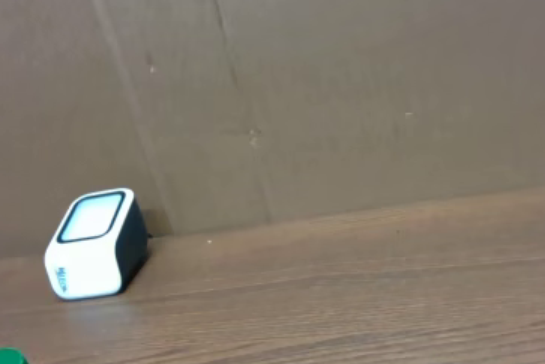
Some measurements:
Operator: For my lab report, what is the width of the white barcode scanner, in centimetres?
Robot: 12.1 cm
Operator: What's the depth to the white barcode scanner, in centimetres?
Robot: 54.2 cm
